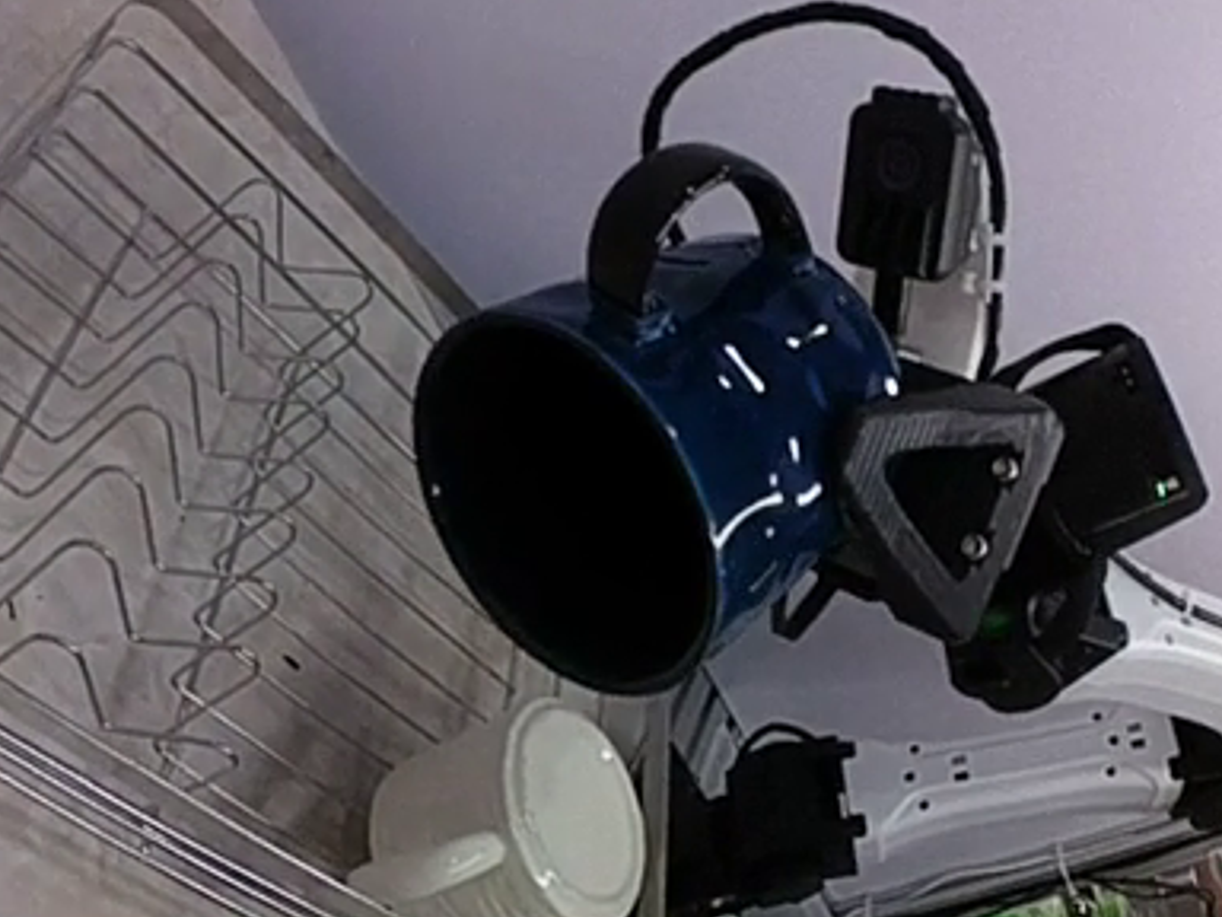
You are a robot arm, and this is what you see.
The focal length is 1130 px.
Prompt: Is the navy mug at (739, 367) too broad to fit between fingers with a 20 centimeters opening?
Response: no

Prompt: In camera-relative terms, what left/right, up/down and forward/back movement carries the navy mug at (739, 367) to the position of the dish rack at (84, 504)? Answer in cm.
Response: 23.7 centimeters to the left, 0.5 centimeters down and 21.1 centimeters forward

